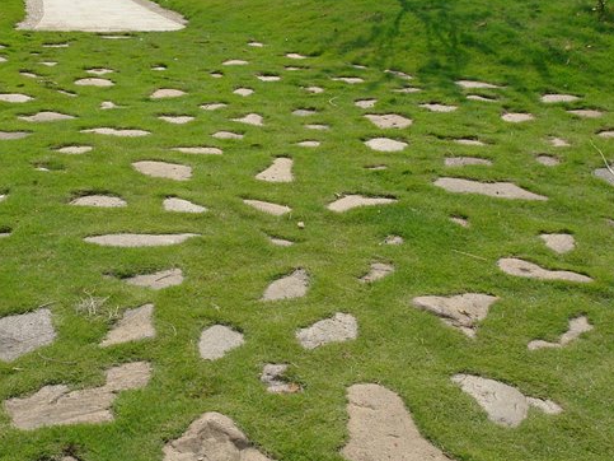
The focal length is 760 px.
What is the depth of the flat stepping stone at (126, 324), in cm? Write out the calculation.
Endpoints: (100, 343), (155, 330)
Actual span ≈ 24.8 cm
Span in pixels = √((155 - 100)² + (343 - 330)²) = 57 px
Depth = focal length · actual span / span in pixels = 760 · 24.8 / 57 = 330.7 cm
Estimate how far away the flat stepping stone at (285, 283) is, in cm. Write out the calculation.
Endpoints: (262, 299), (308, 276)
Actual span ≈ 25.9 cm
Span in pixels = √((308 - 262)² + (299 - 276)²) = 51 px
Depth = focal length · actual span / span in pixels = 760 · 25.9 / 51 = 386.0 cm
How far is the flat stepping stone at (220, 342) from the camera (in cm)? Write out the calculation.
Endpoints: (197, 342), (243, 342)
Actual span ≈ 19.9 cm
Span in pixels = 243 - 197 = 46 px
Depth = focal length · actual span / span in pixels = 760 · 19.9 / 46 = 328.8 cm
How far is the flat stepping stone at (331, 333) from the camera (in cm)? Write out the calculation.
Endpoints: (297, 339), (357, 323)
Actual span ≈ 27.9 cm
Span in pixels = √((357 - 297)² + (339 - 323)²) = 62 px
Depth = focal length · actual span / span in pixels = 760 · 27.9 / 62 = 342.0 cm
